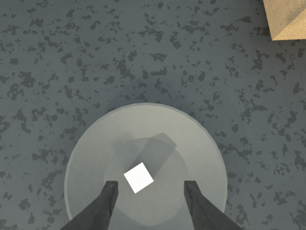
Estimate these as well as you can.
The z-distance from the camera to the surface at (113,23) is 30 cm.
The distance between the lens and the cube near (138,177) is 23 cm.
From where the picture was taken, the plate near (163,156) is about 26 cm away.
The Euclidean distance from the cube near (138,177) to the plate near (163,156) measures 4 cm.
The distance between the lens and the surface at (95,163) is 25 cm.
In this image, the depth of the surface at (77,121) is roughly 27 cm.
